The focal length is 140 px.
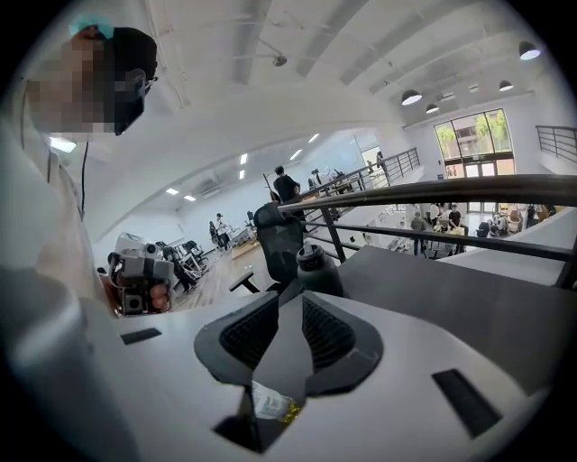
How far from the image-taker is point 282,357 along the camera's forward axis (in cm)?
31.6

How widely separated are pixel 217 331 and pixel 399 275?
533 mm

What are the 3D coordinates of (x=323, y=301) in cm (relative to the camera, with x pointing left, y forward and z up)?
(-2.3, 8.7, -4.9)

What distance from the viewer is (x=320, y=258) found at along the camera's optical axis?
0.386 metres

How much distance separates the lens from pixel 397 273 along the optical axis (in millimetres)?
396

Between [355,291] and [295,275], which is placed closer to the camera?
[355,291]

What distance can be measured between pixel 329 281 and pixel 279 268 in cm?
69.6

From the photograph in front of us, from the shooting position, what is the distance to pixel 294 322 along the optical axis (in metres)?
0.425

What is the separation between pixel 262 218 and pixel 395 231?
0.822 metres

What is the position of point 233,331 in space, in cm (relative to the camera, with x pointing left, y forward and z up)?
(3.1, 6.2, -5.5)

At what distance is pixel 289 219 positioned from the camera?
88.7 centimetres

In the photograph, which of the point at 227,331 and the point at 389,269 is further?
the point at 389,269

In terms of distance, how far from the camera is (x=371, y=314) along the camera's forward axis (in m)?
0.067

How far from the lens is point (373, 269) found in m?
0.475

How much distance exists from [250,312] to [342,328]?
5.4 centimetres

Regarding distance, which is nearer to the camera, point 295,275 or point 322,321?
point 322,321

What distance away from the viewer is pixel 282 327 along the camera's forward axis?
1.394 ft

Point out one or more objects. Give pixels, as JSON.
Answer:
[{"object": "office chair", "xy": [280, 239]}]
